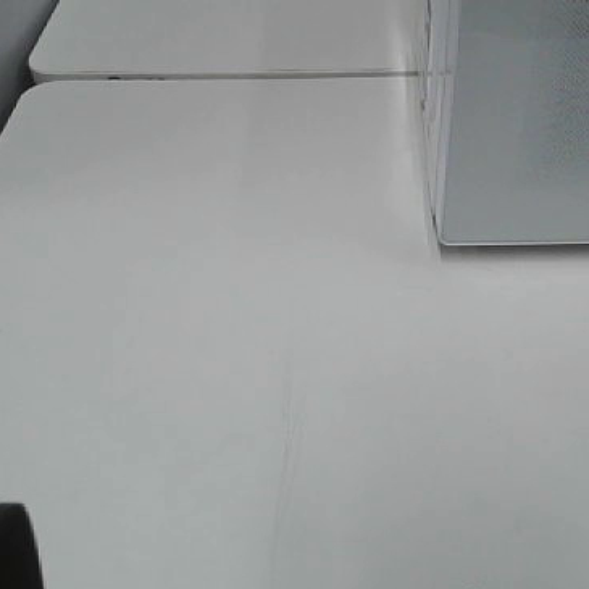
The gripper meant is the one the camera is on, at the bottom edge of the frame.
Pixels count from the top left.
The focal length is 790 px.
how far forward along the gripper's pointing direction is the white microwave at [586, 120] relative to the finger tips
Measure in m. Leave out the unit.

0.381

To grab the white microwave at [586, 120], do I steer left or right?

right

